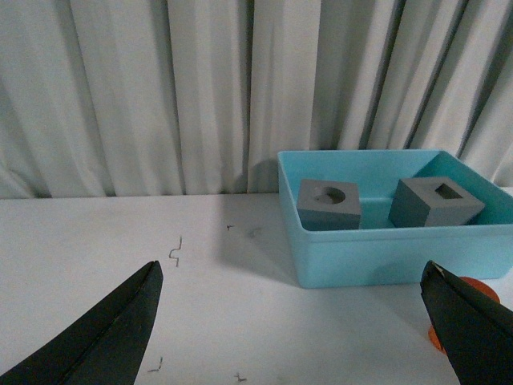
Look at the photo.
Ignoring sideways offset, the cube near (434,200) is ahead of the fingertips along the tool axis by 32.3 cm.
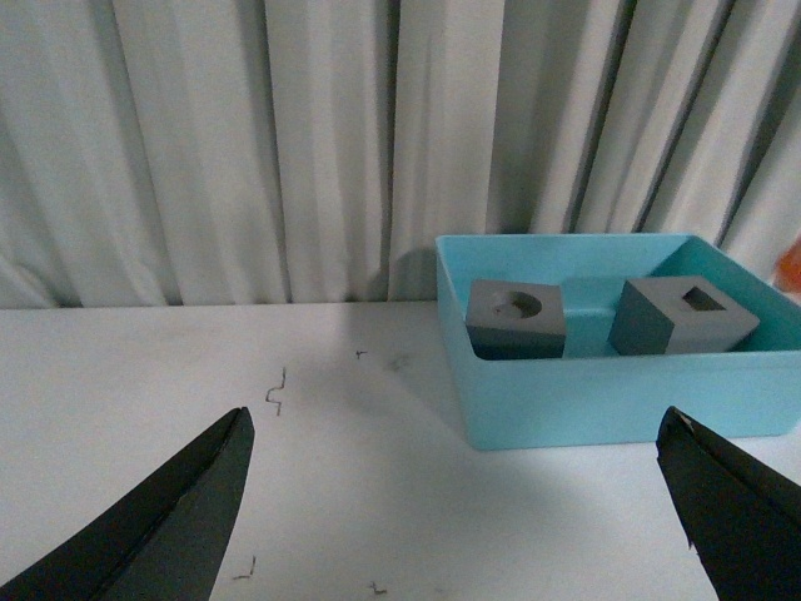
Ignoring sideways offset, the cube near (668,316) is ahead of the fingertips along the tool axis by 31.7 cm.
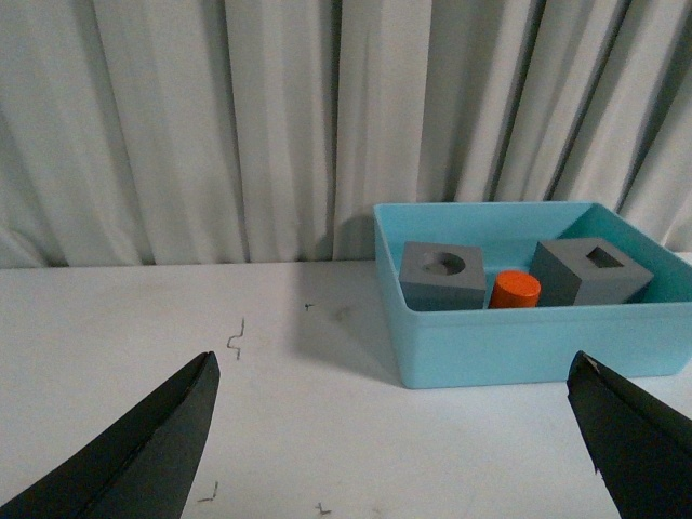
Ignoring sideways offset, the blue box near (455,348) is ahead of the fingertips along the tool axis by 22.4 cm.
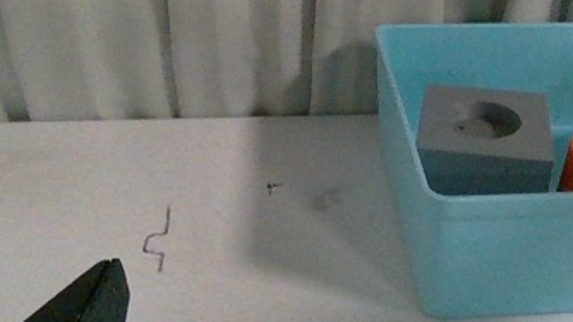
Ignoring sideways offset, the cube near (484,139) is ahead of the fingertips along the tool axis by 30.8 cm.
